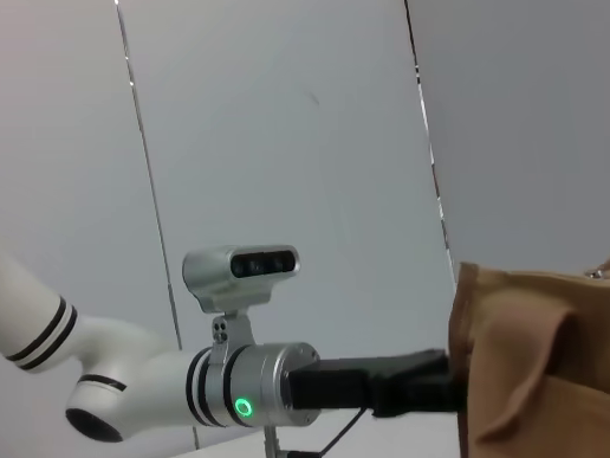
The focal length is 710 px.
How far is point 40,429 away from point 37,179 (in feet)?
0.950

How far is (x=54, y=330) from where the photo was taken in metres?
0.570

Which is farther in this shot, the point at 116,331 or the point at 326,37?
the point at 326,37

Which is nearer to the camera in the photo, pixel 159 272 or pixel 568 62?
pixel 568 62

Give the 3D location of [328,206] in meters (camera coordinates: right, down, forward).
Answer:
(0.031, -0.031, 0.970)

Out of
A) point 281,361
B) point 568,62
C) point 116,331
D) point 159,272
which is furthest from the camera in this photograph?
point 159,272

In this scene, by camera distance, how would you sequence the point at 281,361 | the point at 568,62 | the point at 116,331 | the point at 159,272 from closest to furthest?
the point at 281,361, the point at 116,331, the point at 568,62, the point at 159,272

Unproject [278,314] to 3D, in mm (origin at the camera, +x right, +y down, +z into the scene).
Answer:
(-35, 112, 943)

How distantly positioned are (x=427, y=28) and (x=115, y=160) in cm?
45.3

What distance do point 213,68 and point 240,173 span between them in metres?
0.140

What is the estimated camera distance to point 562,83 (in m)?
0.770

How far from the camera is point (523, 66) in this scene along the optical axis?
0.821m

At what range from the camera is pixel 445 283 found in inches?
40.15

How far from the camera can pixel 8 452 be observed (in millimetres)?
817

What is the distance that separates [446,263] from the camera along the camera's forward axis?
1.022 metres

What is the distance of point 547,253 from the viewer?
2.734 feet

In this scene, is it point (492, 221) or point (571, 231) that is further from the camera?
point (492, 221)

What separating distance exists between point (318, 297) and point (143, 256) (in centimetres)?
23.7

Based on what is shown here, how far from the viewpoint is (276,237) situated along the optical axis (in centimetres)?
94.6

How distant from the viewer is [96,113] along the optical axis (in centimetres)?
88.2

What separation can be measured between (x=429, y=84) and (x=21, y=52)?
0.528 meters

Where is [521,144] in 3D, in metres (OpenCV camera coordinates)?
(0.255, -0.099, 0.843)

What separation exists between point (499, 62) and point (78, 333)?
57.2 cm
